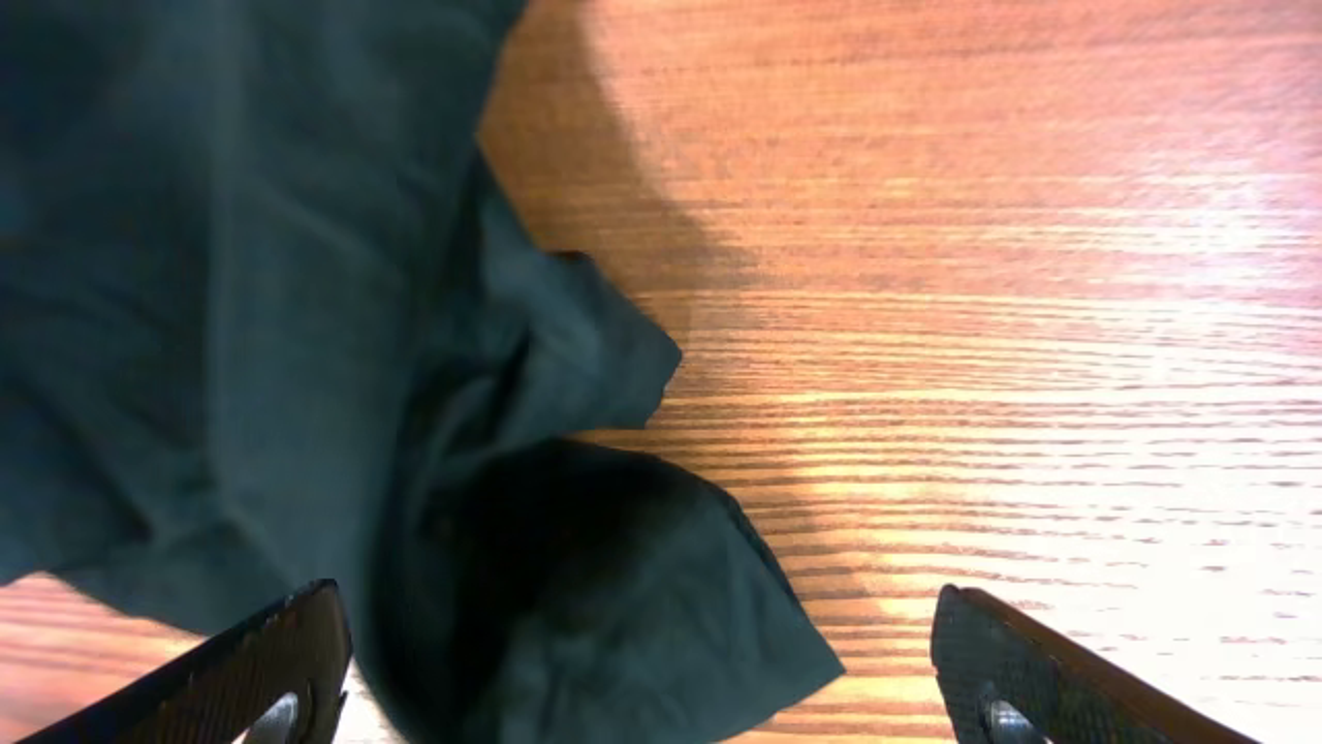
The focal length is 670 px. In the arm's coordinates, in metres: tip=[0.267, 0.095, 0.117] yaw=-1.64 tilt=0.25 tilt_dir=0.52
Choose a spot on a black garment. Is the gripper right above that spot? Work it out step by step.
Black garment: pixel (310, 358)
Spot straight below the gripper: (713, 392)
Error right in the image ≈ -0.143 m
Error up in the image ≈ 0.008 m
Image right, in the arm's axes = (cos(yaw), sin(yaw)) = (cos(-1.64), sin(-1.64)) = (-0.069, -0.998)
Image up, in the arm's axes = (-sin(yaw), cos(yaw)) = (0.998, -0.069)
Move = error right · image right + error up · image up = -0.143 · (-0.069, -0.998) + 0.008 · (0.998, -0.069) = (0.018, 0.142) m
Goal = tip + move = (0.267, 0.095) + (0.018, 0.142) = (0.285, 0.237) m
Distance to move = √(0.018² + 0.142²) = 0.143 m
Lined up (within 0.02 m)? 0.143 ≥ 0.02, so no
